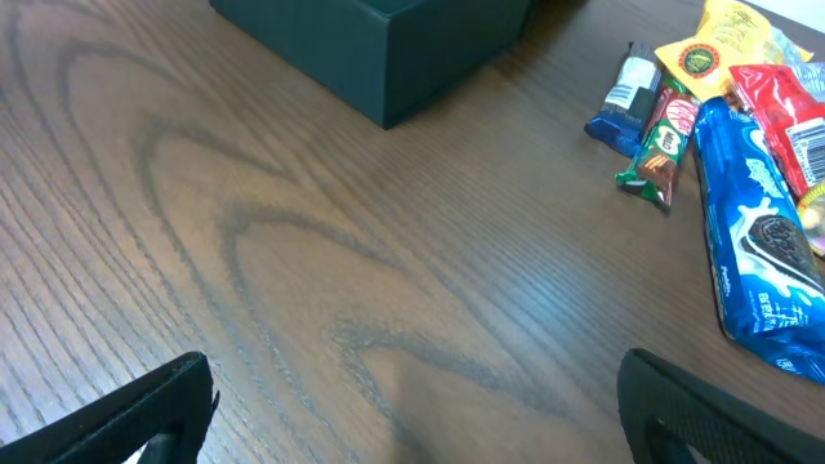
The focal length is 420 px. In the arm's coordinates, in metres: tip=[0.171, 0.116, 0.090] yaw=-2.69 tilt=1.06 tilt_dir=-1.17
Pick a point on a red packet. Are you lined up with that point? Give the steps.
Red packet: at (789, 114)
Going straight down, the gripper lands at: (387, 453)
Gap right in the picture ~ 0.271 m
Gap up in the picture ~ 0.210 m
Picture right, in the arm's axes = (cos(yaw), sin(yaw)) = (cos(-2.69), sin(-2.69)) = (-0.900, -0.436)
Picture up, in the arm's axes = (-sin(yaw), cos(yaw)) = (0.436, -0.900)
Move = gap right * picture right + gap up * picture up = 0.271 * (-0.900, -0.436) + 0.210 * (0.436, -0.900) = (-0.152, -0.307) m
New position = tip + move = (0.171, 0.116) + (-0.152, -0.307) = (0.019, -0.191) m
Length of the move = sqrt((-0.152)**2 + (-0.307)**2) = 0.343 m
Lined up (within 0.02 m)? 0.343 >= 0.02, so no
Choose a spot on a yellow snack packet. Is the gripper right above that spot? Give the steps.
Yellow snack packet: at (735, 40)
Going straight down, the gripper lands at: (387, 453)
Gap right in the picture ~ 0.267 m
Gap up in the picture ~ 0.295 m
Picture right, in the arm's axes = (cos(yaw), sin(yaw)) = (cos(-2.69), sin(-2.69)) = (-0.900, -0.436)
Picture up, in the arm's axes = (-sin(yaw), cos(yaw)) = (0.436, -0.900)
Move = gap right * picture right + gap up * picture up = 0.267 * (-0.900, -0.436) + 0.295 * (0.436, -0.900) = (-0.112, -0.382) m
New position = tip + move = (0.171, 0.116) + (-0.112, -0.382) = (0.059, -0.266) m
Length of the move = sqrt((-0.112)**2 + (-0.382)**2) = 0.398 m
Lined up (within 0.02 m)? 0.398 >= 0.02, so no
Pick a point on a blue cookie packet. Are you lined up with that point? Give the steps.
Blue cookie packet: at (763, 266)
Going straight down, the gripper lands at: (387, 453)
Gap right in the picture ~ 0.184 m
Gap up in the picture ~ 0.081 m
Picture right, in the arm's axes = (cos(yaw), sin(yaw)) = (cos(-2.69), sin(-2.69)) = (-0.900, -0.436)
Picture up, in the arm's axes = (-sin(yaw), cos(yaw)) = (0.436, -0.900)
Move = gap right * picture right + gap up * picture up = 0.184 * (-0.900, -0.436) + 0.081 * (0.436, -0.900) = (-0.130, -0.153) m
New position = tip + move = (0.171, 0.116) + (-0.130, -0.153) = (0.041, -0.037) m
Length of the move = sqrt((-0.130)**2 + (-0.153)**2) = 0.201 m
Lined up (within 0.02 m)? 0.201 >= 0.02, so no
